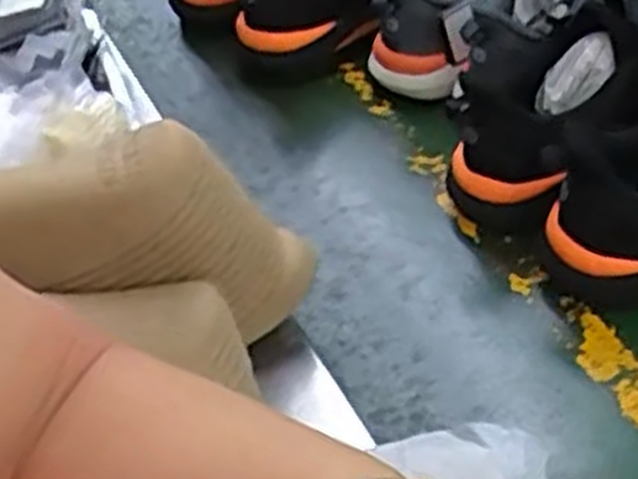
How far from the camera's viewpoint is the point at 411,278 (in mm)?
746

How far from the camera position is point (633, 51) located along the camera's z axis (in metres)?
0.701

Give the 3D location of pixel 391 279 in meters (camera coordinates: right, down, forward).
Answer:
(0.056, 0.031, 0.750)

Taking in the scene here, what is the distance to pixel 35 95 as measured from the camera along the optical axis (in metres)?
0.815

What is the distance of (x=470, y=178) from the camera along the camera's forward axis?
2.458 feet

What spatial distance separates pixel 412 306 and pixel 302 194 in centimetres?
16.8

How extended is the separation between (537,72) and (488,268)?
0.166 metres

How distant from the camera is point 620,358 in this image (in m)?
0.649

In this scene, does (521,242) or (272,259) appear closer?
(272,259)

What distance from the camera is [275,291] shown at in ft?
2.103

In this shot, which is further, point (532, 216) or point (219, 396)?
point (532, 216)

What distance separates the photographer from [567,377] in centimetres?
65.7

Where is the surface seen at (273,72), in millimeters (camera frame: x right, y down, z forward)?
(-42, -162, 969)

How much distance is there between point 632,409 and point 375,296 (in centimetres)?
21.0

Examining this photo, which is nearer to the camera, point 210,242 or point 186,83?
point 210,242

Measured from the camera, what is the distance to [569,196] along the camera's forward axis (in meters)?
0.676

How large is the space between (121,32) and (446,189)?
42.9cm

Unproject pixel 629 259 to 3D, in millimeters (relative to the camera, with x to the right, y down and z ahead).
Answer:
(213, 14, 648)

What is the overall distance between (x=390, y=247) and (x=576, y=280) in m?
0.155

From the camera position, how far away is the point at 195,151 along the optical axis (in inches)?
23.54

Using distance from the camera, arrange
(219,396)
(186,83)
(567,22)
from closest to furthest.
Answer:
(219,396), (567,22), (186,83)

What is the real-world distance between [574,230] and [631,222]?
0.049 meters

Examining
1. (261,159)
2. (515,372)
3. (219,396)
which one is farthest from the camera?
(261,159)
